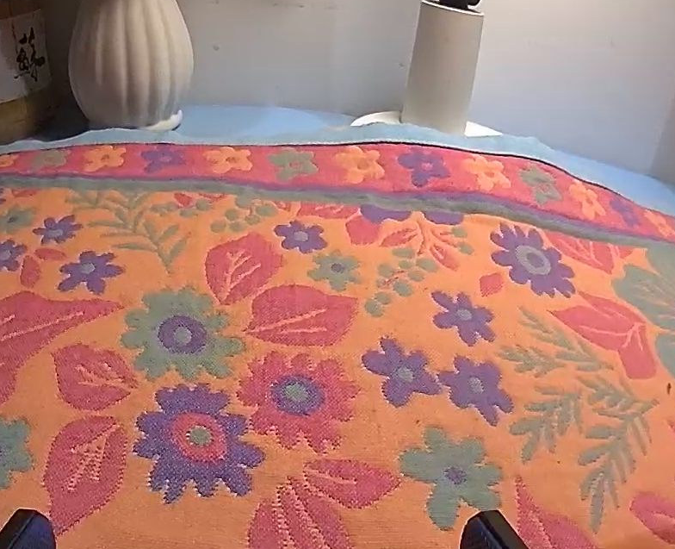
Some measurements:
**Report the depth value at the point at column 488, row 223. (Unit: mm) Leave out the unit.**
290

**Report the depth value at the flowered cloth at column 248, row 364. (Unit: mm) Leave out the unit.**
186

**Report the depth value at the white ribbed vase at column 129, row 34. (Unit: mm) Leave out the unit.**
324

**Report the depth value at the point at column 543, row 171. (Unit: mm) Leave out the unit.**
324

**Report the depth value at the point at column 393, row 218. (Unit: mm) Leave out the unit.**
287

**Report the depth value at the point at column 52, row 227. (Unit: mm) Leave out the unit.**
243

